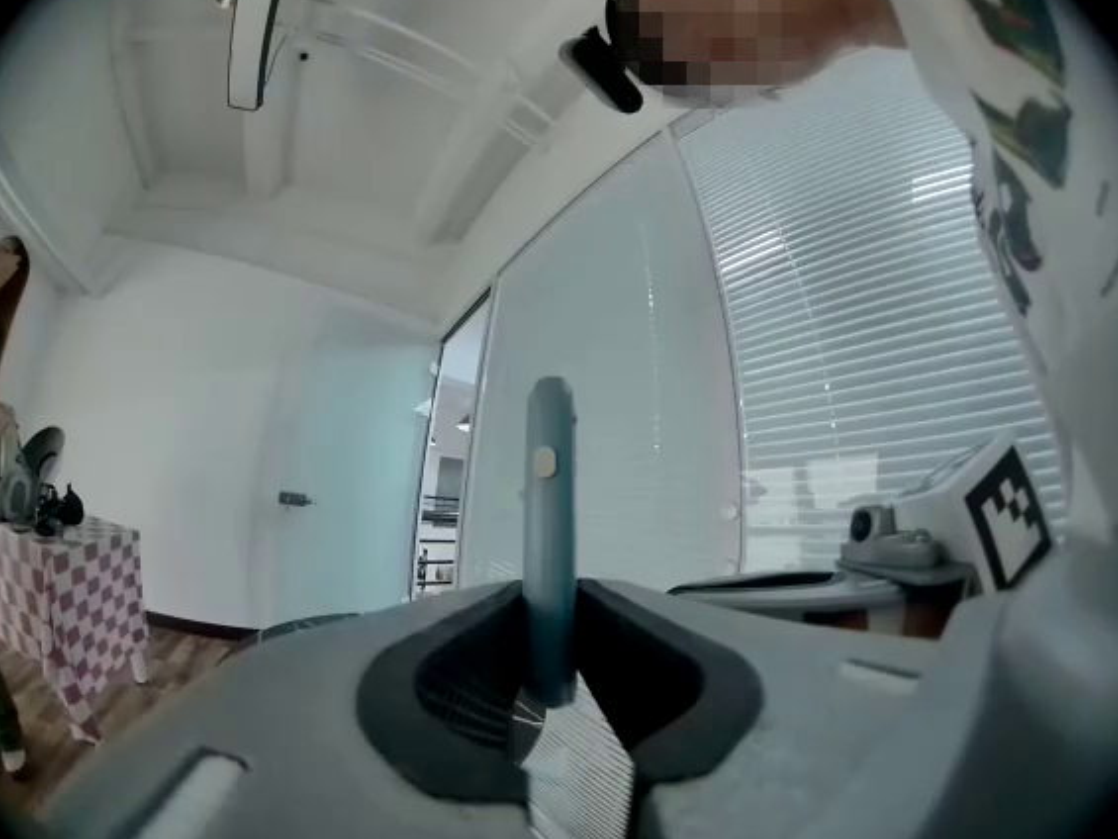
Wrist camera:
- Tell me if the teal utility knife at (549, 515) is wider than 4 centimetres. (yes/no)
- No.
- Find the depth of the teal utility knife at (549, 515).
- About 94 millimetres.
